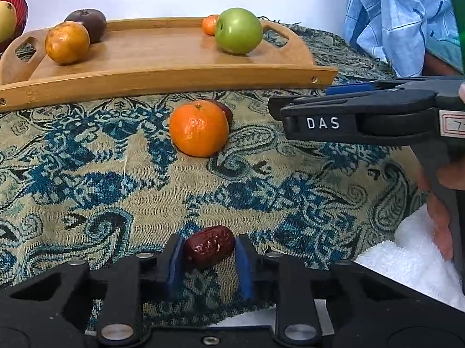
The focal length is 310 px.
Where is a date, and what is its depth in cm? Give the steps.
Pixel: (210, 248)
Opposite edges: (202, 229), (217, 263)
Span in pixels = sqrt((217 - 202)^2 + (263 - 229)^2) = 37 px
Actual span: about 2.0 cm
Depth = focal length * actual span / span in pixels = 310 * 2.0 / 37 = 16.8 cm
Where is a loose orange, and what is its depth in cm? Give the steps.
Pixel: (199, 129)
Opposite edges: (167, 123), (229, 132)
Span in pixels = sqrt((229 - 167)^2 + (132 - 123)^2) = 63 px
Actual span: about 4.4 cm
Depth = focal length * actual span / span in pixels = 310 * 4.4 / 63 = 21.7 cm
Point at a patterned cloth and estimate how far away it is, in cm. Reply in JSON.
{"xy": [3, 175], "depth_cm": 19.2}
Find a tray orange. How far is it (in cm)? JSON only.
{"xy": [67, 42], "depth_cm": 30.2}
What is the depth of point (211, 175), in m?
0.21
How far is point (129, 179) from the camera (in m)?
0.20
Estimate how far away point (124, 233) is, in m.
0.17
